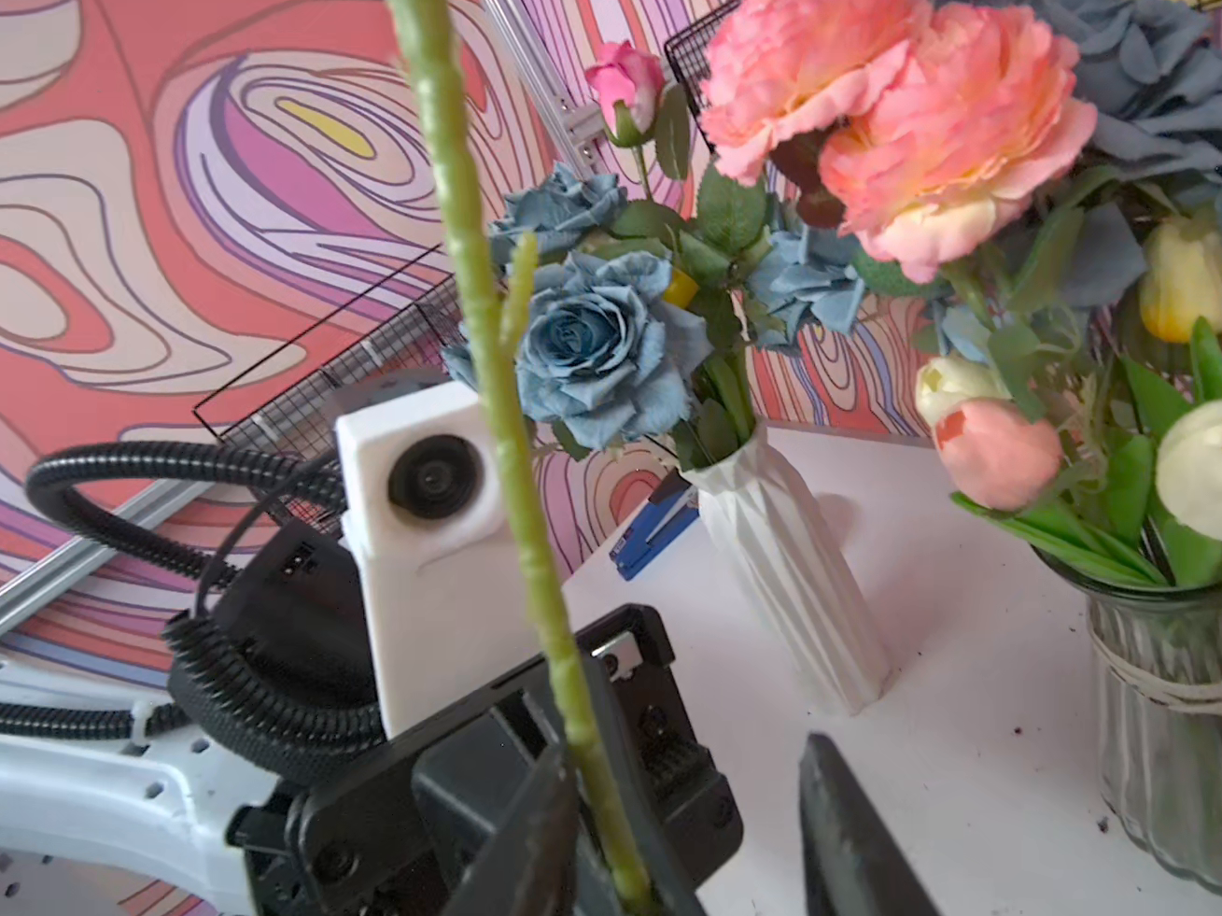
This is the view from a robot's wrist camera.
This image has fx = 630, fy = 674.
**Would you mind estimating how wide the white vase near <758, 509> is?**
approximately 7.4 cm

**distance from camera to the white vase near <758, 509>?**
approximately 42.7 cm

